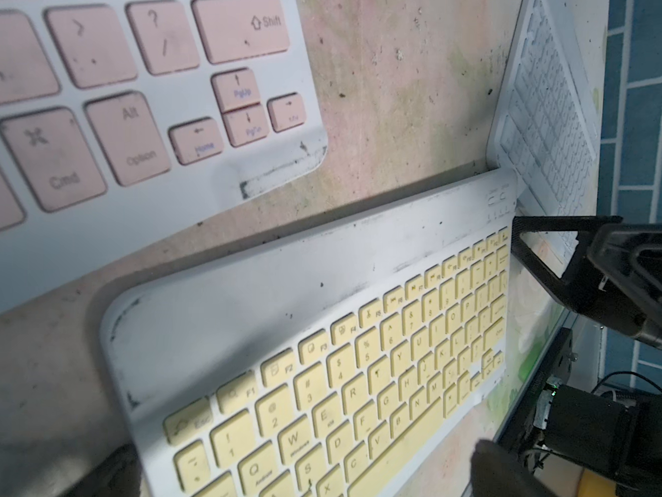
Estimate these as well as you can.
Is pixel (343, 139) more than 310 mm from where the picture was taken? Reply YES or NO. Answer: NO
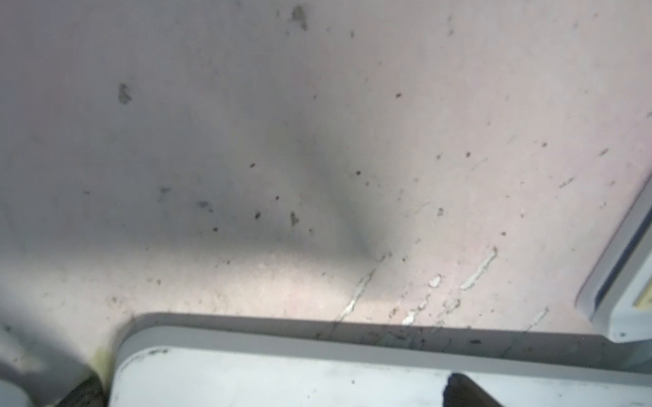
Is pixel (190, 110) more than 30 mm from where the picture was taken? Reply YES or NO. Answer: YES
